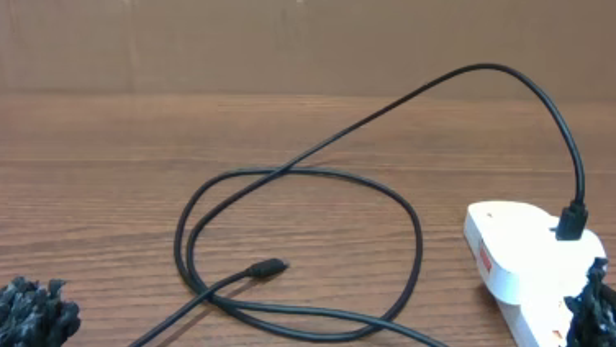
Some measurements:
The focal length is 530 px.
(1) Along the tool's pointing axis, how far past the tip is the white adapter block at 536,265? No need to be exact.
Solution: ~165mm
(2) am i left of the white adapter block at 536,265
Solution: yep
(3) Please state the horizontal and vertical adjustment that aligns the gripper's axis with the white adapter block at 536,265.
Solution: 122mm right, 130mm down
